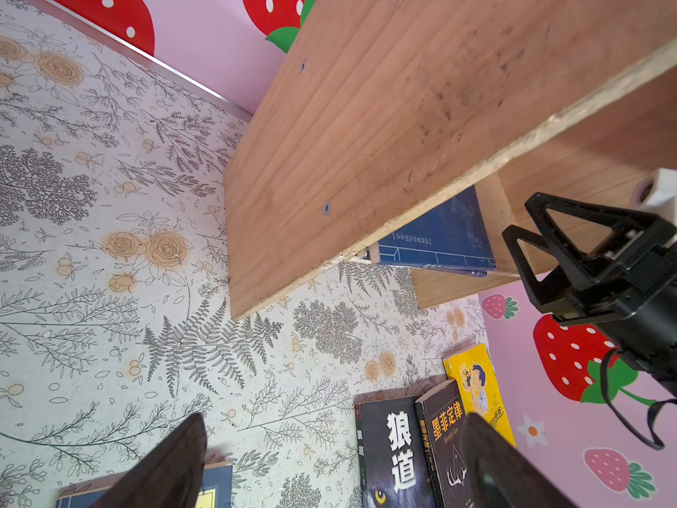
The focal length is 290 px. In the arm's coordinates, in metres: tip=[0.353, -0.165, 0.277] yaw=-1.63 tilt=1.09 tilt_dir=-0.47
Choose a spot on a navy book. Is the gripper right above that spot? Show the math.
Navy book: at (443, 241)
Where the gripper would land: (175, 424)
Error right in the image ≈ 0.139 m
Error up in the image ≈ 0.130 m
Image right, in the arm's axes = (cos(yaw), sin(yaw)) = (cos(-1.63), sin(-1.63)) = (-0.059, -0.998)
Image up, in the arm's axes = (-sin(yaw), cos(yaw)) = (0.998, -0.059)
Move = error right × image right + error up × image up = 0.139 × (-0.059, -0.998) + 0.130 × (0.998, -0.059) = (0.122, -0.146) m
Goal = tip + move = (0.353, -0.165) + (0.122, -0.146) = (0.475, -0.311) m
Distance to move = √(0.122² + (-0.146)²) = 0.190 m
Lined up (within 0.02 m)? 0.190 ≥ 0.02, so no
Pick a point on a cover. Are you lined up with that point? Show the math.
Cover: at (394, 473)
Where the gripper would land: (175, 424)
Error right in the image ≈ 0.287 m
Error up in the image ≈ -0.058 m
Image right, in the arm's axes = (cos(yaw), sin(yaw)) = (cos(-1.63), sin(-1.63)) = (-0.059, -0.998)
Image up, in the arm's axes = (-sin(yaw), cos(yaw)) = (0.998, -0.059)
Move = error right × image right + error up × image up = 0.287 × (-0.059, -0.998) + (-0.058) × (0.998, -0.059) = (-0.075, -0.283) m
Goal = tip + move = (0.353, -0.165) + (-0.075, -0.283) = (0.278, -0.448) m
Distance to move = √((-0.075)² + (-0.283)²) = 0.293 m
Lined up (within 0.02 m)? 0.293 ≥ 0.02, so no
